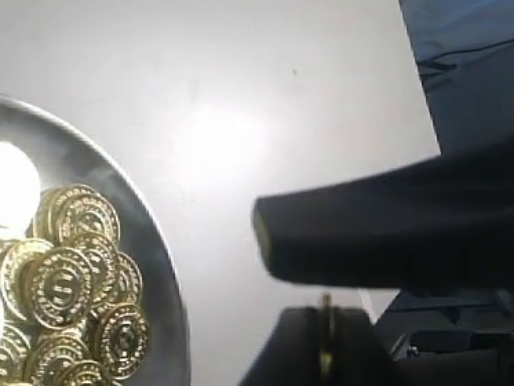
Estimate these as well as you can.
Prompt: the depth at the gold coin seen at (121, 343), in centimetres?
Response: 31.4 cm

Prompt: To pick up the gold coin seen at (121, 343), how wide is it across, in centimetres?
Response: 2.9 cm

